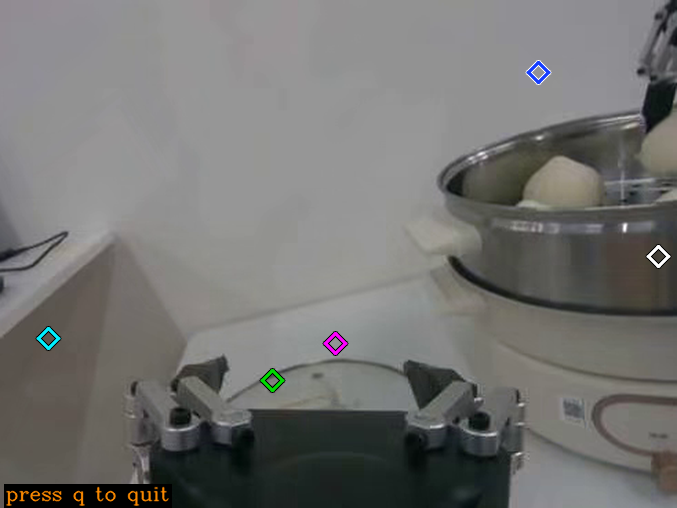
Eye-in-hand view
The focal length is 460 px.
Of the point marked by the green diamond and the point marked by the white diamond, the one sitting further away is the point marked by the green diamond.
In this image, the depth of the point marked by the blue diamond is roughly 65 centimeters.
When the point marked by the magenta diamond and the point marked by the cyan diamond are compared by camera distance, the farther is the point marked by the cyan diamond.
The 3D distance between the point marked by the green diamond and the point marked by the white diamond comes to 42 centimeters.
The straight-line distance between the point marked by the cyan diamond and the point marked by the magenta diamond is 50 centimeters.
